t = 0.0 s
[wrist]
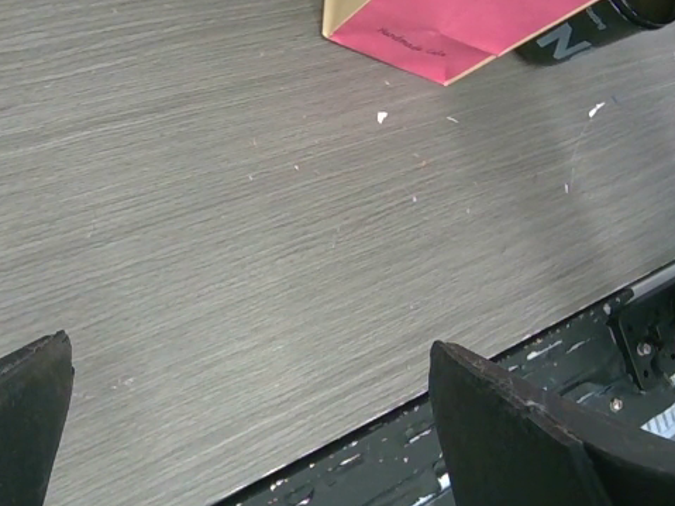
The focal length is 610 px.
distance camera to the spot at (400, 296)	42.9 centimetres
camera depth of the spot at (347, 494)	38.2 centimetres
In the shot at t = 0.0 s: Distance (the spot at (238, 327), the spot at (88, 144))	13.8 centimetres
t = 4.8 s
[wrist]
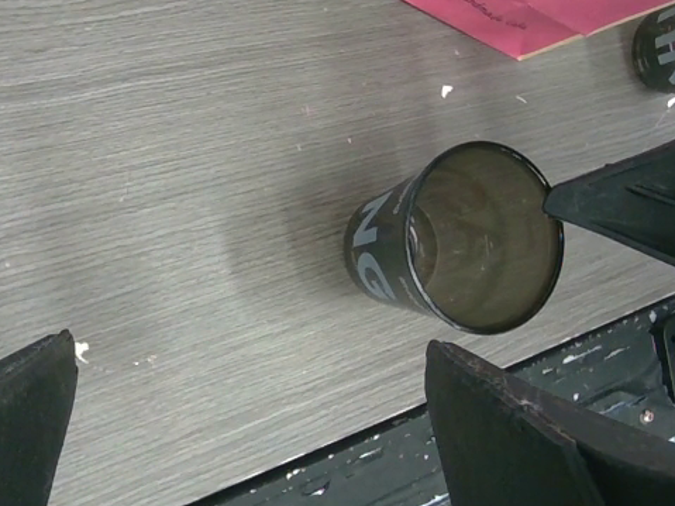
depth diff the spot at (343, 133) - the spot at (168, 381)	5.8 centimetres
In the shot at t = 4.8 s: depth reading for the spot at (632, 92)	50.3 centimetres
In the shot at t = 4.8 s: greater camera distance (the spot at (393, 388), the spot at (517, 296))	the spot at (393, 388)
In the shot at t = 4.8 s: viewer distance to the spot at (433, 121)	40.7 centimetres
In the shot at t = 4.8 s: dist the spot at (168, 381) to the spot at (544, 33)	31.6 centimetres
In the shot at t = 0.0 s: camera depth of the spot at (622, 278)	55.2 centimetres
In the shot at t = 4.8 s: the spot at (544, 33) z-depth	40.8 centimetres
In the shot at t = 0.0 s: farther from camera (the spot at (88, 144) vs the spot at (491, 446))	the spot at (88, 144)
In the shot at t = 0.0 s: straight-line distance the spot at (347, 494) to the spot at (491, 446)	29.5 centimetres
